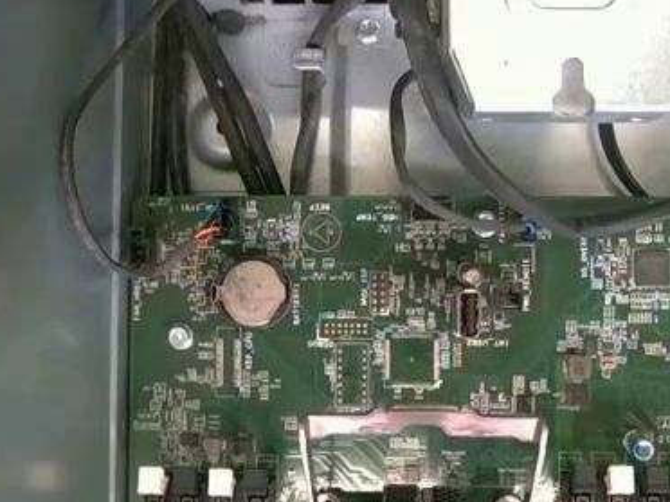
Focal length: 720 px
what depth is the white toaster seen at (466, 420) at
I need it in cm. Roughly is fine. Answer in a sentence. I can't spot any white toaster.
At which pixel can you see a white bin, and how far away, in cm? This photo doesn't show any white bin.
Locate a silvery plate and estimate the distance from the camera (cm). (348, 448), 21 cm
